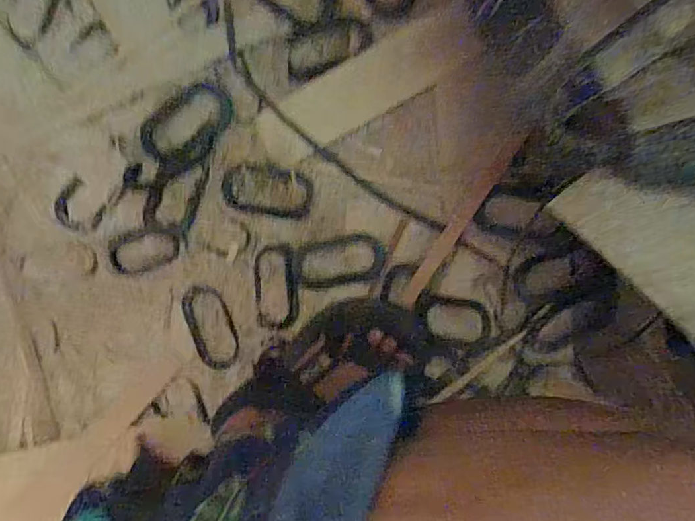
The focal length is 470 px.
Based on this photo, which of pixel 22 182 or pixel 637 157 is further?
pixel 22 182

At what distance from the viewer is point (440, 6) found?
1.595 feet

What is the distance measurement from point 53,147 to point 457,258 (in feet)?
1.527

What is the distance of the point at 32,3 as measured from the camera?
0.491 meters

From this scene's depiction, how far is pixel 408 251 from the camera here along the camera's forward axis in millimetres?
540

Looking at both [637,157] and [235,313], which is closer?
[637,157]

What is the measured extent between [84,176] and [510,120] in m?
0.463

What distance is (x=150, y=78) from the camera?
19.87 inches

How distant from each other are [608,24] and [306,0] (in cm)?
29.6

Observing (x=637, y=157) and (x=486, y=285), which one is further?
(x=486, y=285)

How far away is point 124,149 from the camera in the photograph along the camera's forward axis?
1.675 feet

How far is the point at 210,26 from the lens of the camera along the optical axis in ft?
1.677

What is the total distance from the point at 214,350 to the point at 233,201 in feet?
0.561

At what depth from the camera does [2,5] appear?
1.614 ft

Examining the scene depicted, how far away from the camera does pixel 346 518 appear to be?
230 mm

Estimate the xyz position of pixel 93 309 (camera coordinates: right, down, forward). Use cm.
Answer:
(-29.5, 5.7, 54.4)

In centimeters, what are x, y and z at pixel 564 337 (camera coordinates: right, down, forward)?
(24.1, 8.6, 52.9)

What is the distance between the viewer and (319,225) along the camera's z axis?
0.543 meters

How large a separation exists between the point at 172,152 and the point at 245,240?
12.2 cm

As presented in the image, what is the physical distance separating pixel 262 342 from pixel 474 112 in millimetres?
343

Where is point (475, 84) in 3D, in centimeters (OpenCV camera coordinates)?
(13.3, -18.4, 49.7)
